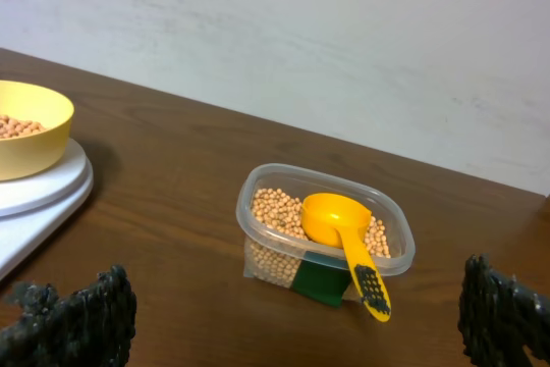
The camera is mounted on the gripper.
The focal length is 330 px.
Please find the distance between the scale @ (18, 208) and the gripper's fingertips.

The fingertips are 276 mm from the scale.

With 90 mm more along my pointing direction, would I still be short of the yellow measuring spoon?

Yes

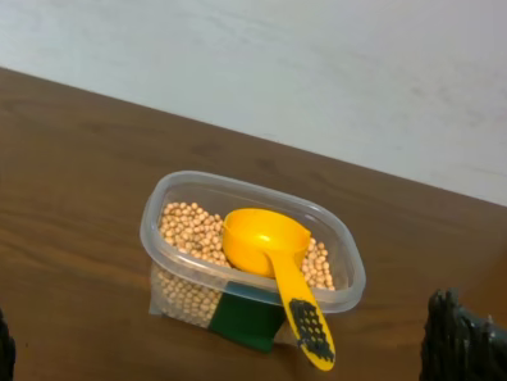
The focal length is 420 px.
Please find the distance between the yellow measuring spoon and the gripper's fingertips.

The fingertips are 224 mm from the yellow measuring spoon.

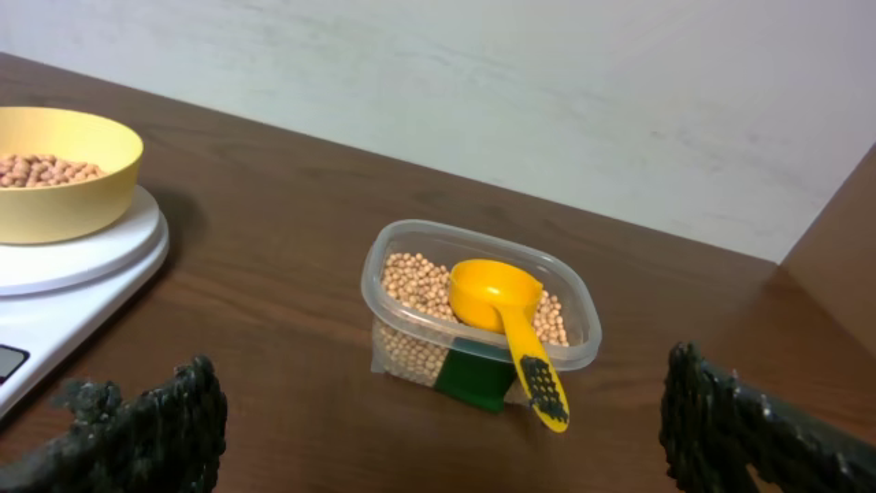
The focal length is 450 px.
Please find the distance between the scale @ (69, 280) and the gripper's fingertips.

The fingertips are 276 mm from the scale.

